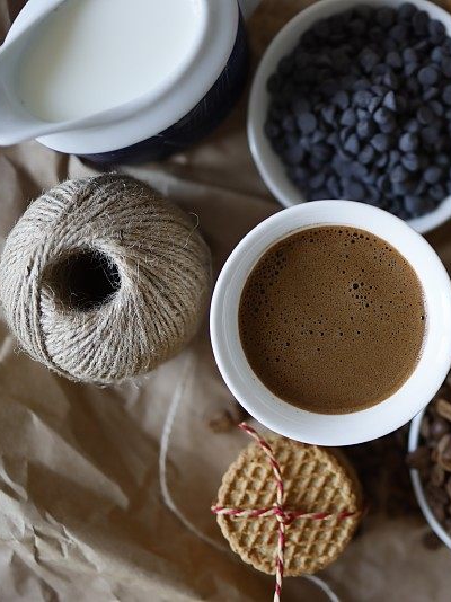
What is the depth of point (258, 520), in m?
0.49
